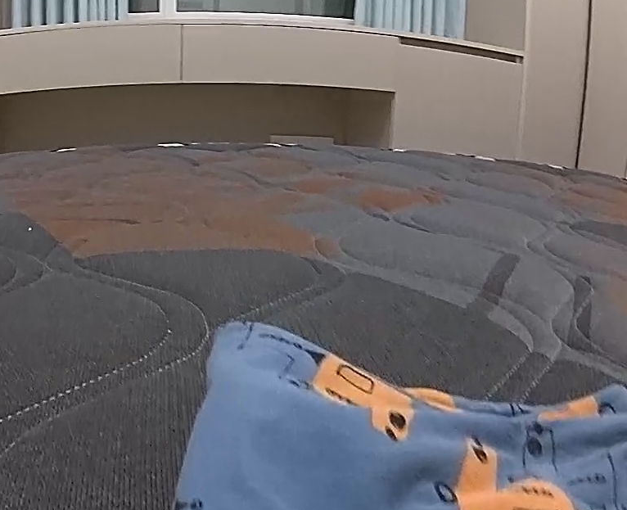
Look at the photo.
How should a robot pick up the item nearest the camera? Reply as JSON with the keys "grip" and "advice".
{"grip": "gentle pinch", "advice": "Pinch a fold of the soft fabric, lift slowly, and avoid catching the cover underneath."}
Is the pants at (330, 492) less than 8 centimetres from the camera? True or false?
False.
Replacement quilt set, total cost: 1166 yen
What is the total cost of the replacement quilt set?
1166 yen
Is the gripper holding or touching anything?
No gripper is visible, so it's unclear.
How far away does point (257, 184) sit from the point where this was shot?
In this image, the depth of point (257, 184) is roughly 88.2 centimetres.
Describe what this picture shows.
A piece of blue cloth with an orange vehicle-like print lies on a grey and rust-brown quilted surface, with beige built-in furniture and light blue curtains behind.
Does point (137, 385) fall at a range of less than 20 centimetres from the camera? True or false?
False.
